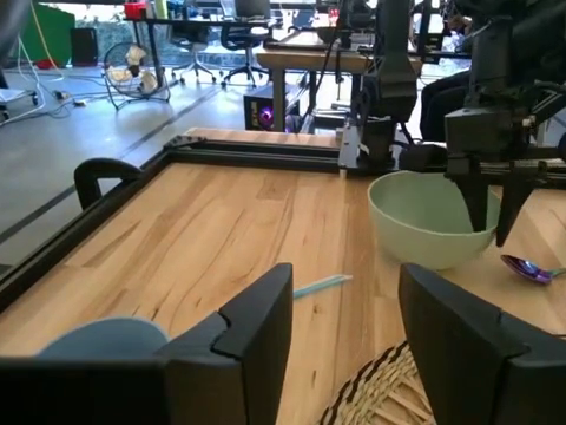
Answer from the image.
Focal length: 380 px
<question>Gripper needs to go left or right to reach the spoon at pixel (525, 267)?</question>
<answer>right</answer>
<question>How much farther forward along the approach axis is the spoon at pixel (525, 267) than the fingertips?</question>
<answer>approx. 29.3 centimeters</answer>
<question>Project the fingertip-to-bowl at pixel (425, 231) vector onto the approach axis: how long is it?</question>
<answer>approx. 25.9 centimeters</answer>
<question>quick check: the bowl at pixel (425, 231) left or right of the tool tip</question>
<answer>right</answer>
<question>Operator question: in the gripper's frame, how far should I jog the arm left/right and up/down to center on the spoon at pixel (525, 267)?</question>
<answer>right 23.1 centimeters / down 14.8 centimeters</answer>
